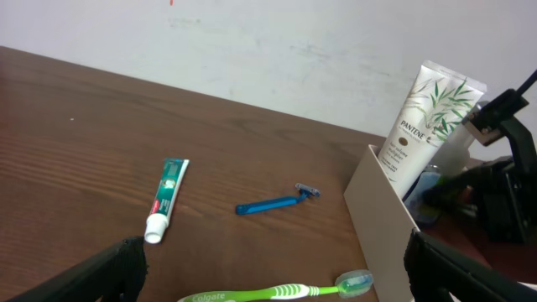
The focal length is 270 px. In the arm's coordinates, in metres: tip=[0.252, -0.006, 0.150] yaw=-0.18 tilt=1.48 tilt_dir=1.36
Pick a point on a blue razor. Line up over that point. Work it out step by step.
Blue razor: pixel (277, 202)
Going straight down, the gripper lands: below the picture
Error right in the picture ~ 0.053 m
Error up in the picture ~ 0.203 m
Picture right, in the arm's axes = (cos(yaw), sin(yaw)) = (cos(-0.18), sin(-0.18)) = (0.984, -0.179)
Picture up, in the arm's axes = (-sin(yaw), cos(yaw)) = (0.179, 0.984)
Move = error right * picture right + error up * picture up = 0.053 * (0.984, -0.179) + 0.203 * (0.179, 0.984) = (0.088, 0.190) m
Goal = tip + move = (0.252, -0.006) + (0.088, 0.190) = (0.340, 0.184) m
Distance to move = sqrt(0.088**2 + 0.190**2) = 0.209 m
Lined up before the move (within 0.02 m)? 0.209 >= 0.02, so no
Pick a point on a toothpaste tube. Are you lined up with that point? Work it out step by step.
Toothpaste tube: pixel (168, 197)
Going straight down, the gripper lands: below the picture
Error right in the picture ~ -0.076 m
Error up in the picture ~ 0.164 m
Picture right, in the arm's axes = (cos(yaw), sin(yaw)) = (cos(-0.18), sin(-0.18)) = (0.984, -0.179)
Picture up, in the arm's axes = (-sin(yaw), cos(yaw)) = (0.179, 0.984)
Move = error right * picture right + error up * picture up = -0.076 * (0.984, -0.179) + 0.164 * (0.179, 0.984) = (-0.045, 0.175) m
Goal = tip + move = (0.252, -0.006) + (-0.045, 0.175) = (0.207, 0.169) m
Distance to move = sqrt((-0.045)**2 + 0.175**2) = 0.181 m
Lined up (within 0.02 m)? 0.181 >= 0.02, so no
